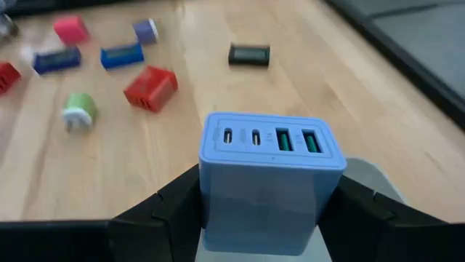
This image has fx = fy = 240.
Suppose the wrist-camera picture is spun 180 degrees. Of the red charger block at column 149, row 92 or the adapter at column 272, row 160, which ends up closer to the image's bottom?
the red charger block
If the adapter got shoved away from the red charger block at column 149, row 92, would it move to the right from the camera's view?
yes
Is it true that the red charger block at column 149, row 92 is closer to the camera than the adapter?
no
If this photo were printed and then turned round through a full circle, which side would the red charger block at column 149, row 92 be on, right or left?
left
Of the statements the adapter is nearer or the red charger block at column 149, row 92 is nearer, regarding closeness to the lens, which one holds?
the adapter is nearer
